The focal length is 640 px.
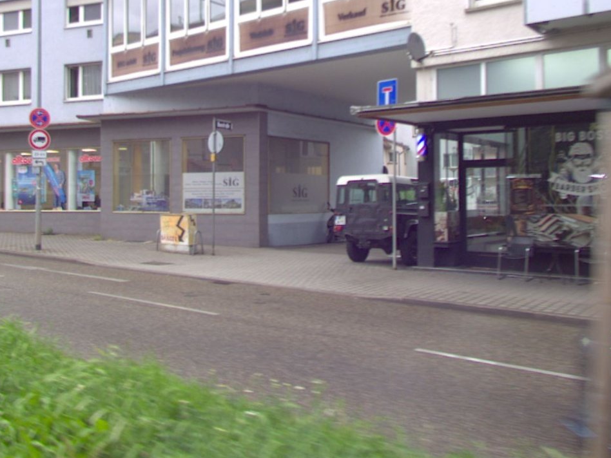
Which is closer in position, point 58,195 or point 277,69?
point 277,69

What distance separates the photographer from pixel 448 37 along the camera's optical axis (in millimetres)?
13337

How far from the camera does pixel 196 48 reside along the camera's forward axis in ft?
61.2

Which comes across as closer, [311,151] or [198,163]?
[198,163]

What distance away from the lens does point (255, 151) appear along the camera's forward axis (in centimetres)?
1945

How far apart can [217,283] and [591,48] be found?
8184 mm

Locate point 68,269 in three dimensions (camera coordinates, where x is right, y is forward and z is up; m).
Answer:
(-5.59, 14.95, -0.93)

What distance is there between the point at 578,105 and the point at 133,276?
917cm

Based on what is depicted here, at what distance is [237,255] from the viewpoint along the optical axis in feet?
59.8

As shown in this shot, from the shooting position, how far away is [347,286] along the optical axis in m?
12.0

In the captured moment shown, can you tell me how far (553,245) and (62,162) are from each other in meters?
23.2

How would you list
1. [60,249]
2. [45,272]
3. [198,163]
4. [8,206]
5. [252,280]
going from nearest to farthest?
[252,280] → [45,272] → [60,249] → [198,163] → [8,206]

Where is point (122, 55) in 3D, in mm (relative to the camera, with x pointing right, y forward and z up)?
(-6049, 20591, 5589)

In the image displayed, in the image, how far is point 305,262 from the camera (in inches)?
646

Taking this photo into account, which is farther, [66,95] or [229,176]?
[66,95]

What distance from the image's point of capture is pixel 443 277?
42.8 ft

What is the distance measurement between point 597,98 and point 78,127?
18053 mm

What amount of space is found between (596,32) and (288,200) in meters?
11.0

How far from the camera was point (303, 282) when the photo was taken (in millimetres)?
12522

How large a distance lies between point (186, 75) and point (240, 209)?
4.29m

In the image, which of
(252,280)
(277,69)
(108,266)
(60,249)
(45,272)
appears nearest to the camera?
(252,280)

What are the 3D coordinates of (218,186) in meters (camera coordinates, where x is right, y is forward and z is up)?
(-2.76, 19.97, 1.30)

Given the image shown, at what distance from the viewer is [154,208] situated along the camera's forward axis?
814 inches
